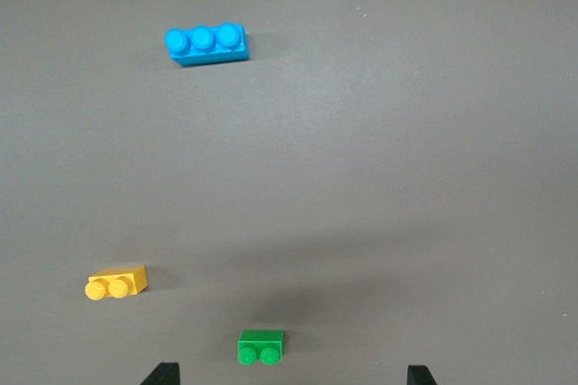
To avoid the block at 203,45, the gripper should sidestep right.
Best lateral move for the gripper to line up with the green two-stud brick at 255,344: left.
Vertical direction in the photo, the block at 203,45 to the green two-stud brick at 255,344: down.
